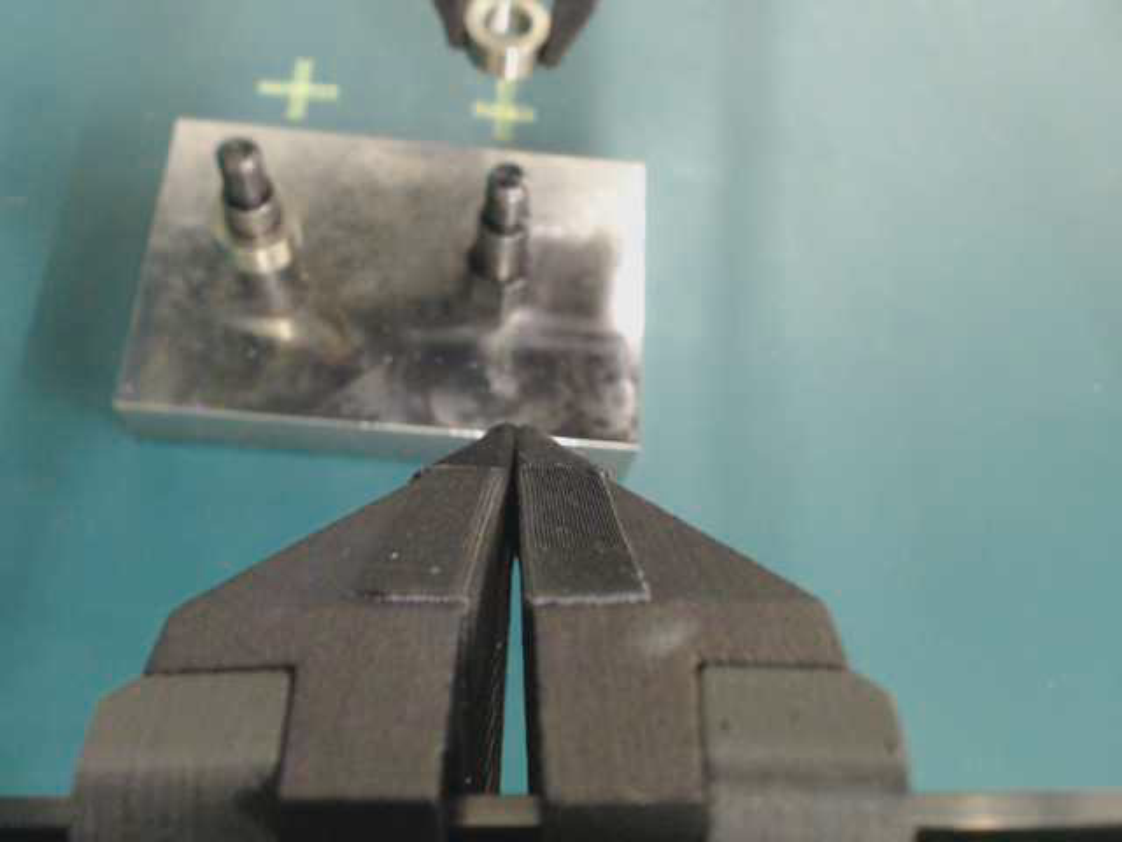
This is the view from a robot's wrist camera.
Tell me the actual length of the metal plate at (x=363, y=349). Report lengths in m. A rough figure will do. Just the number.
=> 0.15
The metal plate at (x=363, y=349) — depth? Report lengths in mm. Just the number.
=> 327
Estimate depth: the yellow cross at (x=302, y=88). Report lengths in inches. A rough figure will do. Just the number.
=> 15
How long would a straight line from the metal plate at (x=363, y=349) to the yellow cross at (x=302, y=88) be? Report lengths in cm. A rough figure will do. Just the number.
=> 12
